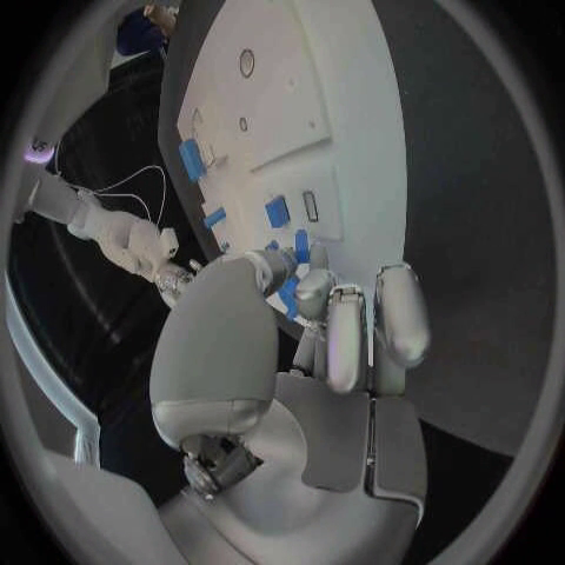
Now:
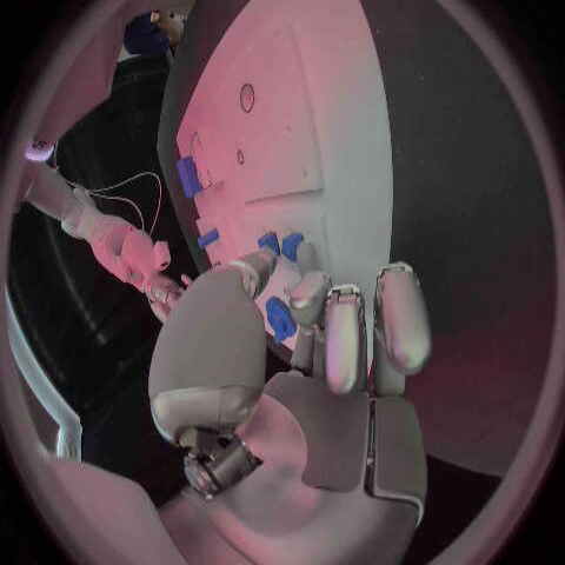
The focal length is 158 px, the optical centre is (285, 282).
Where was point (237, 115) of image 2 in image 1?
[237, 83]
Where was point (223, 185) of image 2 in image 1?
[226, 158]
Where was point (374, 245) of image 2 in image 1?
[390, 195]
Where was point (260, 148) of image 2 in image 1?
[263, 110]
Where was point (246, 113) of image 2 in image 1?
[246, 78]
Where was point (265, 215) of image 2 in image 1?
[271, 180]
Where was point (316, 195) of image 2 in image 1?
[324, 147]
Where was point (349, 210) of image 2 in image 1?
[360, 159]
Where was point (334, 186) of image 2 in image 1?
[343, 136]
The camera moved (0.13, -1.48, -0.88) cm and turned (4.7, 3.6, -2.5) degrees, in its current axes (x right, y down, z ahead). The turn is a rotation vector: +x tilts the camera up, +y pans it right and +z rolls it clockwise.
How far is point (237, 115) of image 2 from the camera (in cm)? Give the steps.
Match in image 1: (237, 83)
Lens distortion: too large to triangulate
Depth: about 11.9 cm
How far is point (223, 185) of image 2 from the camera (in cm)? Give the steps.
Match in image 1: (226, 158)
Lens distortion: too large to triangulate
Depth: about 19.9 cm
